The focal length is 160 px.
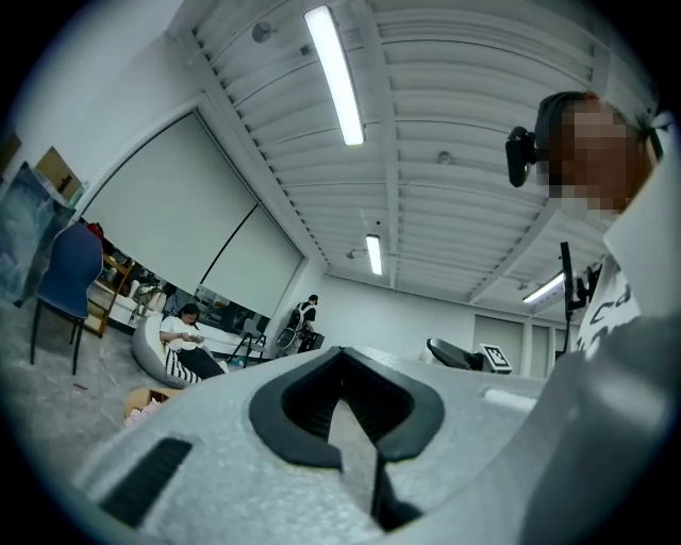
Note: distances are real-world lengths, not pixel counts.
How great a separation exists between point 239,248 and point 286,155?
62.51 inches

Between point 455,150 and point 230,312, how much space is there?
3833 millimetres

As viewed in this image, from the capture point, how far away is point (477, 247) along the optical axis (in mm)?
2019

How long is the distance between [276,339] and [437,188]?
3931 millimetres

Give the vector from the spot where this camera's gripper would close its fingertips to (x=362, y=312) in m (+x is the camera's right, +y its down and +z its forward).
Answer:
(0.551, 1.045, 3.805)

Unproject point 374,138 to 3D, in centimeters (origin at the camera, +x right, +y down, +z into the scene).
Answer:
(35.3, -134.4, 138.5)

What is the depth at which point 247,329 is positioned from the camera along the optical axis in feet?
7.55

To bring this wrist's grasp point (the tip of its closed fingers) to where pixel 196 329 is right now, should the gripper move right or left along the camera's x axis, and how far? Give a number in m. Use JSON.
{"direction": "left", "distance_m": 1.737}

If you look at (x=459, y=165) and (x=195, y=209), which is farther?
(x=195, y=209)

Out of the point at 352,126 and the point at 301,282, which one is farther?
the point at 301,282

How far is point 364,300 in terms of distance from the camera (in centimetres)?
406.2

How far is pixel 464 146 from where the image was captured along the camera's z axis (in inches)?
42.19

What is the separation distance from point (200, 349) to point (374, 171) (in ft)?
9.32

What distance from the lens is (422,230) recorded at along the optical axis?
222.6 centimetres

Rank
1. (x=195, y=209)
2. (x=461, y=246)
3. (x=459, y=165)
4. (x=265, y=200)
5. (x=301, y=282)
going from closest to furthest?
1. (x=459, y=165)
2. (x=195, y=209)
3. (x=461, y=246)
4. (x=265, y=200)
5. (x=301, y=282)

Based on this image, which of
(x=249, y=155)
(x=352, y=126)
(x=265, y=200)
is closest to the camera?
(x=352, y=126)

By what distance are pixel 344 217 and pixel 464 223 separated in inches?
71.83

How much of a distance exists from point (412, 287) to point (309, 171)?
10.845 feet

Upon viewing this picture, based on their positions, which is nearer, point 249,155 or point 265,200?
point 249,155

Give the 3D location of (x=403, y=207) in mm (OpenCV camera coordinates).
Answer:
(860, -829, 2008)

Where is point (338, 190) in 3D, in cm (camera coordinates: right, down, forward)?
(-1.5, -113.1, 218.1)

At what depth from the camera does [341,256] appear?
3.86 meters

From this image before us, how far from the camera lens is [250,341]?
7.002ft

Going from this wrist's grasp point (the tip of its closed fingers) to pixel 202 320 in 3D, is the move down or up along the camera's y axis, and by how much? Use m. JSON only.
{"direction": "down", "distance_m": 0.771}

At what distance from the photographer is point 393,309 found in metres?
3.75

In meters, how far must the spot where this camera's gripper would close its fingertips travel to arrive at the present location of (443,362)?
0.21

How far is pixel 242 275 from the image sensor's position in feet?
8.13
